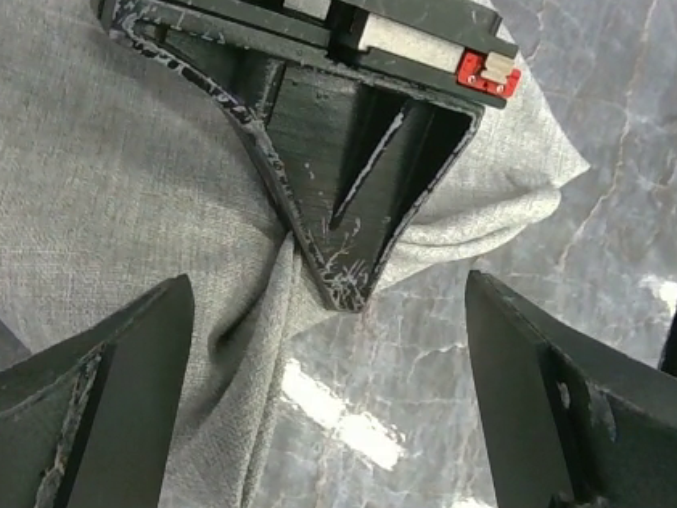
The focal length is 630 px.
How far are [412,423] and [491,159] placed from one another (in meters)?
0.116

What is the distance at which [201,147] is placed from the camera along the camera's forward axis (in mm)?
211

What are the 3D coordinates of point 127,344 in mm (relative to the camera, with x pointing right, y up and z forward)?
(-35, -15, 104)

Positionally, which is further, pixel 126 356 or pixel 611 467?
pixel 126 356

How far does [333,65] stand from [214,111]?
0.256 feet

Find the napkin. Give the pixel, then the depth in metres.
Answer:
(55, 147), 0.190 metres

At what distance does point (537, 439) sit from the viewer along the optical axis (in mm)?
100

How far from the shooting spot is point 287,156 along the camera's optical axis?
0.561 ft

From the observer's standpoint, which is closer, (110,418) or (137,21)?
(110,418)

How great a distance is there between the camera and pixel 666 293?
1.034 ft

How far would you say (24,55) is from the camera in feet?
0.622

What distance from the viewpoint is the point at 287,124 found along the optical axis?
16.6cm

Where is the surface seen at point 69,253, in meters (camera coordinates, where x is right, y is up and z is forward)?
(-0.080, 0.000, 0.187)

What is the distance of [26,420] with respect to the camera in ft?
0.238

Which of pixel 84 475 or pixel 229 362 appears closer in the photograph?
pixel 84 475

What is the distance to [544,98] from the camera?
0.293 metres

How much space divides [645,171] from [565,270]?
0.086 m

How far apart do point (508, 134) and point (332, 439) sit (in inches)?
6.02
